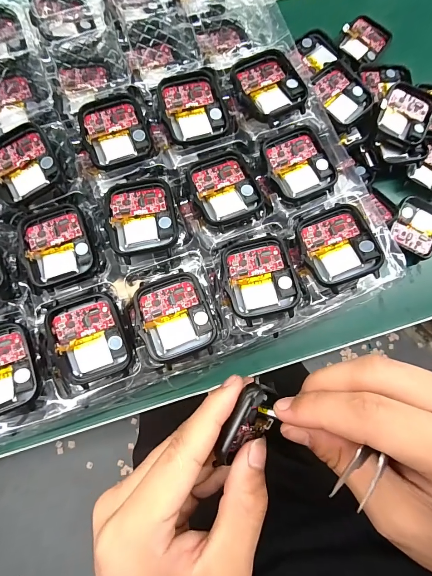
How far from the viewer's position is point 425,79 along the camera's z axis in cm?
25.7

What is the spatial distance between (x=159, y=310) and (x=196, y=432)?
0.063 meters

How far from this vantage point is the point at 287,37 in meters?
0.203

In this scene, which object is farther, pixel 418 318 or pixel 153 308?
pixel 418 318

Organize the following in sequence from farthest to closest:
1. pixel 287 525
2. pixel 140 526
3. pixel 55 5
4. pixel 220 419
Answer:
pixel 287 525 → pixel 55 5 → pixel 220 419 → pixel 140 526

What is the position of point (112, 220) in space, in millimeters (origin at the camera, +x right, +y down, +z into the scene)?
(-57, -37, 170)

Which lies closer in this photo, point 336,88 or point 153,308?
point 153,308

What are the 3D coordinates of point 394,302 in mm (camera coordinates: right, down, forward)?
(134, 11, 230)

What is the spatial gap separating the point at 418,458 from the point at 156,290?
0.137 meters

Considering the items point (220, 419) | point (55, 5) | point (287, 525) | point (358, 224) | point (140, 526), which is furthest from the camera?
point (287, 525)

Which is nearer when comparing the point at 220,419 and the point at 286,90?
the point at 220,419

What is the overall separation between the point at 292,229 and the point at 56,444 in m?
0.935

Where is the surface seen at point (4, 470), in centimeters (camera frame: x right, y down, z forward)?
(-55.6, 48.1, 81.0)

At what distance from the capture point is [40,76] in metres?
0.194

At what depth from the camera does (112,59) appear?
0.650ft

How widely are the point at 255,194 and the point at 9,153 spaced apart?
0.144m

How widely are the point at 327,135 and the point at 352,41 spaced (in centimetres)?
13.4

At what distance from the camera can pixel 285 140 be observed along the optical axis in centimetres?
19.0

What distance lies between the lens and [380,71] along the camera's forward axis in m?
0.243

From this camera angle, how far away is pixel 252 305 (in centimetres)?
16.7

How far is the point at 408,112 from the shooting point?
22.6 centimetres

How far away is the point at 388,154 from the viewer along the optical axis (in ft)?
0.757
